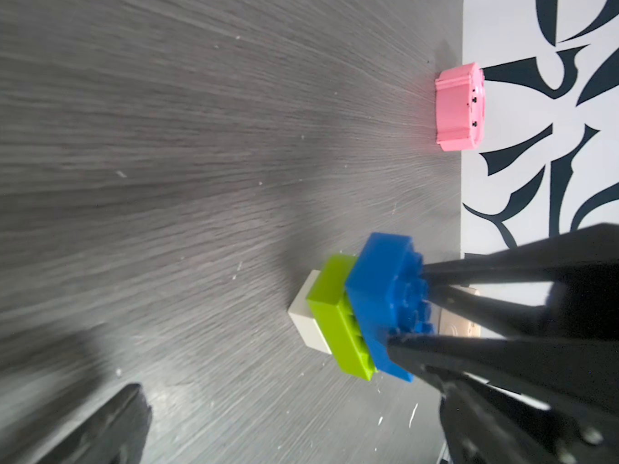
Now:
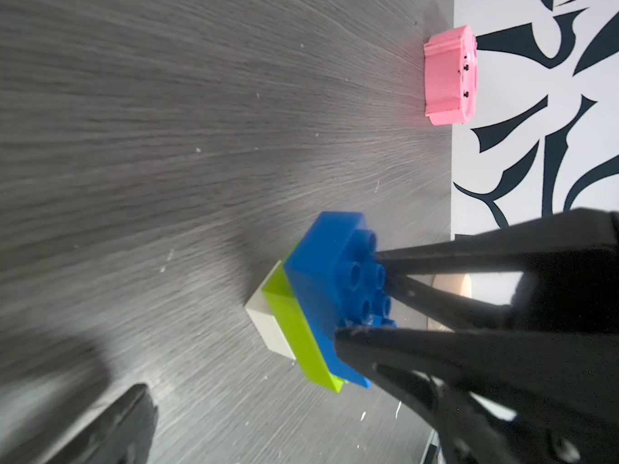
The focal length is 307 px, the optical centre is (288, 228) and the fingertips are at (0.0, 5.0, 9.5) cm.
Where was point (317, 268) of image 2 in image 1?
[376, 283]
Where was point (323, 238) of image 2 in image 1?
[378, 257]
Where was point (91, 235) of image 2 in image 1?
[190, 249]
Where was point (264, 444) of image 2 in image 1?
[300, 433]
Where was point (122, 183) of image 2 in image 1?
[211, 210]
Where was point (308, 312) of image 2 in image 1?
[362, 320]
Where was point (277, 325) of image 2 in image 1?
[316, 327]
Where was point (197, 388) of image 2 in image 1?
[253, 377]
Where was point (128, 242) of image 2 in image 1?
[213, 255]
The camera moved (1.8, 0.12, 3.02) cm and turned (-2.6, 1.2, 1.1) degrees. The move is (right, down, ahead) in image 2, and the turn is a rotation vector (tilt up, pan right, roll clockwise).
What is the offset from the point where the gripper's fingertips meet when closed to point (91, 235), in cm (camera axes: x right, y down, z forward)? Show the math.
Match in image 1: (190, 249)
Lens distortion: small
With the camera's turn undone = (190, 249) rotated by (2.6, -1.2, -1.1) degrees = (183, 237)
Disparity in x = 183 - 91 = 92 px
Pixels from centre = 183 - 288 = -105 px
Depth = (focal length * move right - pixels from centre * move ahead) / disparity = (307 * 1.8 - (-105) * 3.02) / 92 = (552.6 - (-317.1)) / 92 = 869.7 / 92 = 9.5 cm
Right of the camera = (x - centre x) * depth / focal length = (91 - 288) * 9.5 / 307 = -6.1 cm
Down from the camera = (y - centre y) * depth / focal length = (235 - 228) * 9.5 / 307 = 0.2 cm
Offset = (right, down, depth) - fingertips = (-6.1, 0.2, 9.5) - (0.0, 5.0, 9.5) = (-6.1, -4.8, 0.0) cm
Would the fingertips close on that exact spot? no
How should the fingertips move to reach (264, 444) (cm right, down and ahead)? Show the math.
Match in image 1: (300, 433)
Lens distortion: small
With the camera's turn undone = (300, 433) rotated by (2.6, -1.2, -1.1) degrees = (297, 413)
Disparity in x = 297 - 264 = 33 px
Pixels from centre = 297 - 288 = 9 px
Depth = (focal length * move right - pixels from centre * move ahead) / disparity = (307 * 1.8 - 9 * 3.02) / 33 = (552.6 - 27.18) / 33 = 525.42 / 33 = 15.9 cm
Right of the camera ~ -1.3 cm
Down from the camera ~ 10.5 cm
Offset = (right, down, depth) - fingertips = (-1.3, 10.5, 15.9) - (0.0, 5.0, 9.5) = (-1.3, 5.5, 6.4) cm
Would the fingertips close on that exact spot? no
